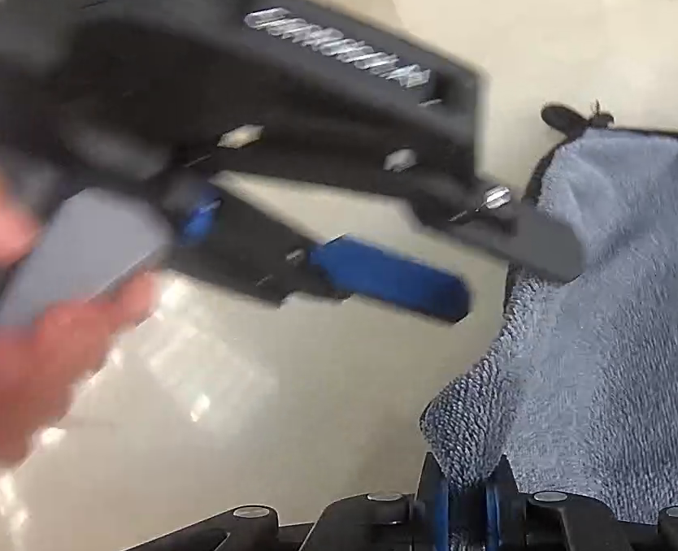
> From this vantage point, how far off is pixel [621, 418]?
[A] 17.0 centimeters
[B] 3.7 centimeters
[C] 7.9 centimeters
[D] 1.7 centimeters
A
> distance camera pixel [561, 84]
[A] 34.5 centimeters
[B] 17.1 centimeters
A
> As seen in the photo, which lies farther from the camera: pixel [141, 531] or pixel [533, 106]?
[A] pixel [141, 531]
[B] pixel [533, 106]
B
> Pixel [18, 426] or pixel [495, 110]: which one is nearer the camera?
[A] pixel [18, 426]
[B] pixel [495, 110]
A
